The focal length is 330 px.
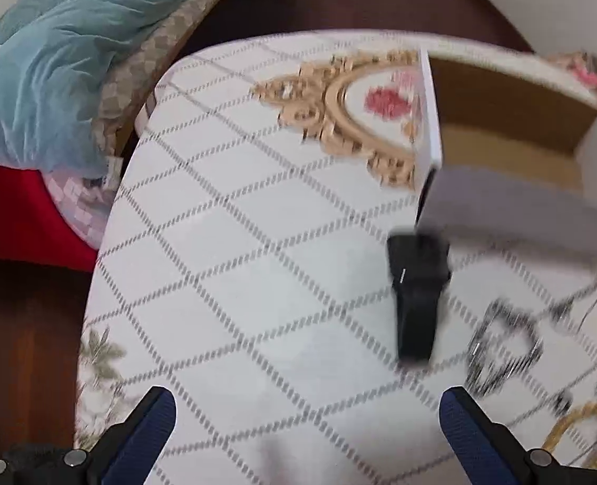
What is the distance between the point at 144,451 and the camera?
7.4 cm

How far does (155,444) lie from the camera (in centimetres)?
8.2

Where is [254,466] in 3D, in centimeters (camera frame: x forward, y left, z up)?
(16.4, 2.8, -13.6)

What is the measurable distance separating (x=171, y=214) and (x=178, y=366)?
122 millimetres

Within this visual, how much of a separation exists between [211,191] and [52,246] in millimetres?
438

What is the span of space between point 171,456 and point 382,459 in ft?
0.46

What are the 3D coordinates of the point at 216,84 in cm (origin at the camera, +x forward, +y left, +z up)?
(32.5, 9.1, 18.0)

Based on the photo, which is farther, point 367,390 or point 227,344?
point 227,344

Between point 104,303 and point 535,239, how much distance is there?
0.34 metres

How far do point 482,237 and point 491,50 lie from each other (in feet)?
0.97

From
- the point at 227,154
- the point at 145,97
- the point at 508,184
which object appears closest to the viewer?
the point at 508,184

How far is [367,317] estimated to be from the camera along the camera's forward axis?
195mm

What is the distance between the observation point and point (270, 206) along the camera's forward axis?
0.791 feet

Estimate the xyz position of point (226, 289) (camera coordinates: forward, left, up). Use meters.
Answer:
(0.217, 0.049, -0.032)

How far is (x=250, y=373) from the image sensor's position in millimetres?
190

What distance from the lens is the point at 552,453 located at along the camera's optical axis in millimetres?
132

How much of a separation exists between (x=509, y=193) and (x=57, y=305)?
107.5 centimetres

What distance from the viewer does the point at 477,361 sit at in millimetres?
172

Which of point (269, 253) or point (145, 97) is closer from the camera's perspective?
point (269, 253)

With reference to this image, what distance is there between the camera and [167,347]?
205 millimetres

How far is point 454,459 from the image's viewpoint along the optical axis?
147mm

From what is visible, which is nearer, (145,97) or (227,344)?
(227,344)

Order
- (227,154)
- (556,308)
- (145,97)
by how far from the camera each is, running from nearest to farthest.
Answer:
(556,308), (227,154), (145,97)
